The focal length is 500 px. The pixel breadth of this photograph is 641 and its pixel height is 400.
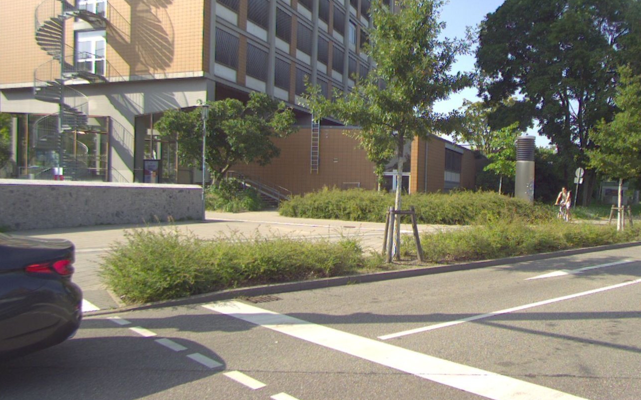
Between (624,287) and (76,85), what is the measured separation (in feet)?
116

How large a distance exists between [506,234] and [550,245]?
2443 mm

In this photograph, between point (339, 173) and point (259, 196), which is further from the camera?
point (339, 173)

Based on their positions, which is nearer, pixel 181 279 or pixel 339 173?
pixel 181 279

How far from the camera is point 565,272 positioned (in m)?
9.57

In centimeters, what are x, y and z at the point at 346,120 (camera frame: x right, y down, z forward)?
(59, -170, 1096)

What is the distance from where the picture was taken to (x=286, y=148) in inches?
1278

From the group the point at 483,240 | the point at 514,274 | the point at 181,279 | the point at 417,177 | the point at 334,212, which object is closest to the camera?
the point at 181,279

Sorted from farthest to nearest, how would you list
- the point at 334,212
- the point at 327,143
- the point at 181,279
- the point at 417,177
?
the point at 327,143 → the point at 417,177 → the point at 334,212 → the point at 181,279

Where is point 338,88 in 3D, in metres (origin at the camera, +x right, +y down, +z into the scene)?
(0.38, -2.18, 10.12)

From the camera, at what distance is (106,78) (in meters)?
33.2

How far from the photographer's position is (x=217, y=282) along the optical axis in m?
8.12

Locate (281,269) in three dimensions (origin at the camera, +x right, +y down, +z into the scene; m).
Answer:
(-0.65, 1.14, 8.59)

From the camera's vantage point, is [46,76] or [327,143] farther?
[46,76]

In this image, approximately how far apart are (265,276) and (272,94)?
97.0 ft

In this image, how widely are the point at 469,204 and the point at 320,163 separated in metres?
12.1

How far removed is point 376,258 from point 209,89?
23547 mm

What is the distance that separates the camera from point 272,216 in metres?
23.3

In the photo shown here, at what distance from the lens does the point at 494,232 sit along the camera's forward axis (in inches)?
477

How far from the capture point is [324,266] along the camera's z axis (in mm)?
9095

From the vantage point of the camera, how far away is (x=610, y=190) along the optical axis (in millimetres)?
48289

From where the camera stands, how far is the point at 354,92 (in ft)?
35.1

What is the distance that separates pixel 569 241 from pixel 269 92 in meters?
26.8
